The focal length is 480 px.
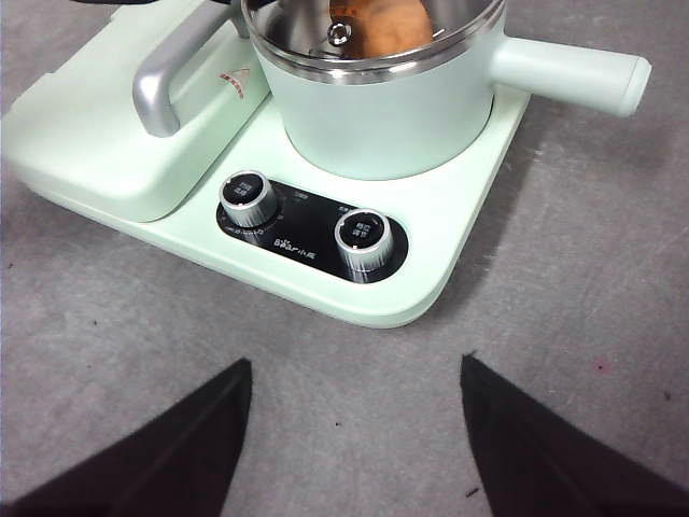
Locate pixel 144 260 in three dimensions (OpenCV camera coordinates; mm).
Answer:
(-167, 3, 391)

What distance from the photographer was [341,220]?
0.951 feet

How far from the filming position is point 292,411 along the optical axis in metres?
0.308

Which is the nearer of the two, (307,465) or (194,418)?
(194,418)

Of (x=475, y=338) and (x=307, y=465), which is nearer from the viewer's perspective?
(x=307, y=465)

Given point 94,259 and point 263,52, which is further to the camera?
point 94,259

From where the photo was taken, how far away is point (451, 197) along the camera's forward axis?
0.311 meters

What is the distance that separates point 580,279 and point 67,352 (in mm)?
366

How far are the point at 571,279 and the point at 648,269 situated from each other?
50 millimetres

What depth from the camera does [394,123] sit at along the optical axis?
0.930 ft

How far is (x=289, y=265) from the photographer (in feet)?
0.982

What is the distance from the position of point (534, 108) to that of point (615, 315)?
0.195 meters

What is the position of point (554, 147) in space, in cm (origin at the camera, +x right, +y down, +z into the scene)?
(16.2, -8.8, 39.1)

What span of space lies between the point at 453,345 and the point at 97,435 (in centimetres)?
24.0

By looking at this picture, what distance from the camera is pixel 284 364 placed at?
32.6 cm

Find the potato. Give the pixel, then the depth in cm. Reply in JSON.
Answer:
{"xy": [377, 22], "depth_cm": 28.4}

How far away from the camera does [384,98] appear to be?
0.880ft

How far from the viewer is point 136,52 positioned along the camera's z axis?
39.2 cm
